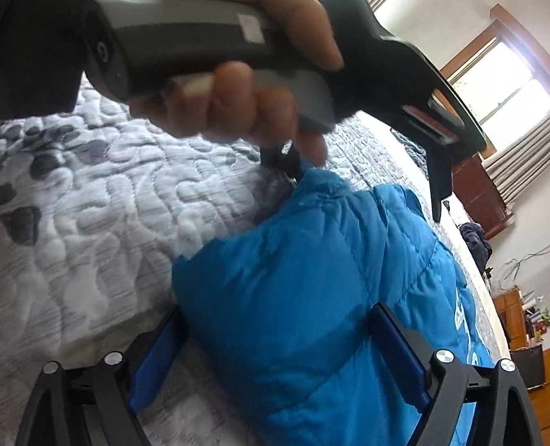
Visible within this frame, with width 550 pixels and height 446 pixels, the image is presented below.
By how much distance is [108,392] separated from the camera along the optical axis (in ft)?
0.159

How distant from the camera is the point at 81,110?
13.7 centimetres

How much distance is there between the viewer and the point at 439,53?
181.2 centimetres

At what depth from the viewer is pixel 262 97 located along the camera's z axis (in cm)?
8.3

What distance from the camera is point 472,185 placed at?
1.986 meters

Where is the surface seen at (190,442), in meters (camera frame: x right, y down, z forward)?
(-0.041, 0.104, 0.080)

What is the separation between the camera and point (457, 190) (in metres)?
2.110

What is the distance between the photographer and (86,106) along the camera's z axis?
14.1 cm

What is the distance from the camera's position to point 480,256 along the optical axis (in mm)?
564

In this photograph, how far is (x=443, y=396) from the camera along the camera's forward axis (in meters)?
0.046
